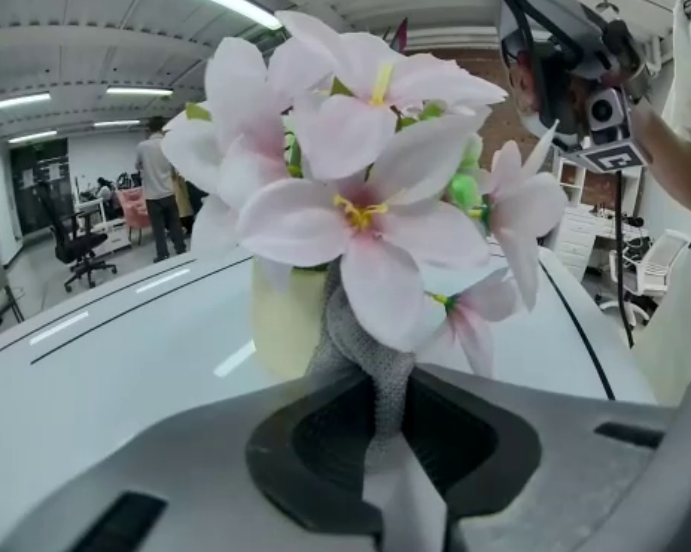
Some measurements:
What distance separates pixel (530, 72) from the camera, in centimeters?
around 9.4 cm
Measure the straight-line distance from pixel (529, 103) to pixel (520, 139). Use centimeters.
around 294.9 cm
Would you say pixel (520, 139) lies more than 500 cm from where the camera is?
no
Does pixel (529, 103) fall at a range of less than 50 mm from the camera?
no
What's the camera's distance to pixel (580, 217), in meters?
around 1.426 m
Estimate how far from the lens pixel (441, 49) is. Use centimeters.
around 181.0 cm
